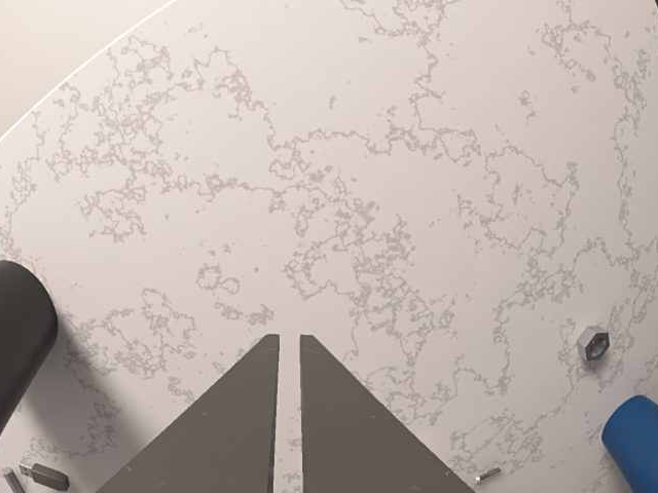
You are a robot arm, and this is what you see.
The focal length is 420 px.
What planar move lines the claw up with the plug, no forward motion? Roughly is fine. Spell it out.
left: eighteen centimetres; down: seventeen centimetres
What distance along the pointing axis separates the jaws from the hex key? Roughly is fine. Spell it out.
nine centimetres
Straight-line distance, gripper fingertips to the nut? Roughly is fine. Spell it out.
twenty-two centimetres
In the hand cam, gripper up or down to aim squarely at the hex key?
down
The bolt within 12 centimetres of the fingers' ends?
no
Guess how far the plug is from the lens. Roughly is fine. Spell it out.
twenty-three centimetres
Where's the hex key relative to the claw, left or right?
left
